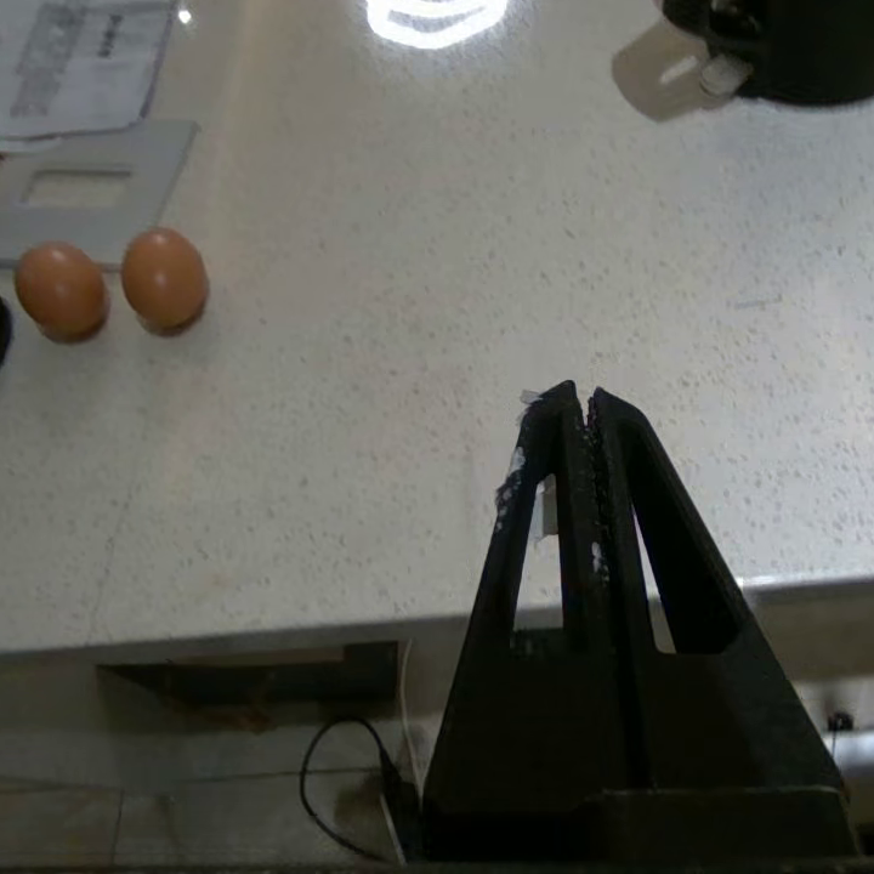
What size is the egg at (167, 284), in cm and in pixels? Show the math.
True span ~ 5.6 cm
Opposite edges: (142, 234), (187, 325)
Span in pixels = sqrt((187 - 142)**2 + (325 - 234)**2) = 102 px
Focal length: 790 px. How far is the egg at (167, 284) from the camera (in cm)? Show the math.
Distance from the camera = focal length * true span / span in pixels = 790 * 5.6 / 102 = 43.4 cm
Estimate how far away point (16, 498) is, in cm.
42.5
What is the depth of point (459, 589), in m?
0.365
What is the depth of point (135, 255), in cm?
43.9
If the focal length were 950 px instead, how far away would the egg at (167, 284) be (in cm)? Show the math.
Distance from the camera = focal length * true span / span in pixels = 950 * 5.6 / 102 = 52.2 cm
